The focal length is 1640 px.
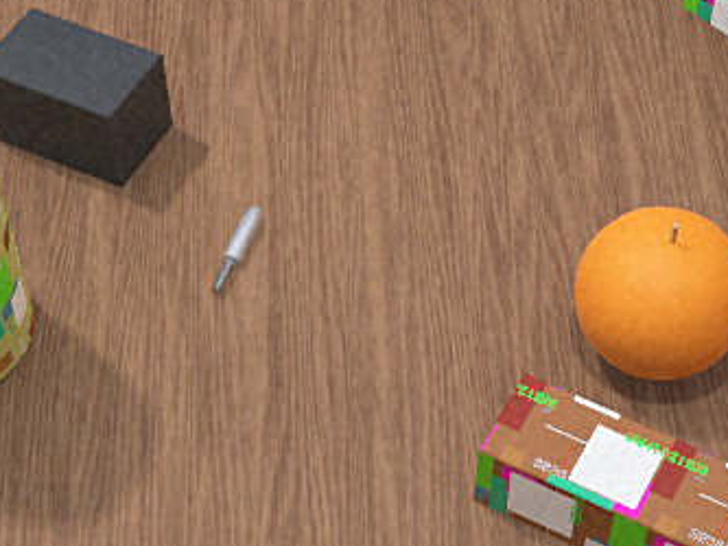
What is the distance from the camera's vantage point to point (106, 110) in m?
0.740

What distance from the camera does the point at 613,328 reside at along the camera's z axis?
26.21 inches

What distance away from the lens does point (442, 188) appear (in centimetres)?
77.3

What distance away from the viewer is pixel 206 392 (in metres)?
0.702

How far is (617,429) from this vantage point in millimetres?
642

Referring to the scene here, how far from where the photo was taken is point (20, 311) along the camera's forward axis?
695mm

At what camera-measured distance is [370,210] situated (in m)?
0.765

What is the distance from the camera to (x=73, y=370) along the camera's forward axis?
0.710 m
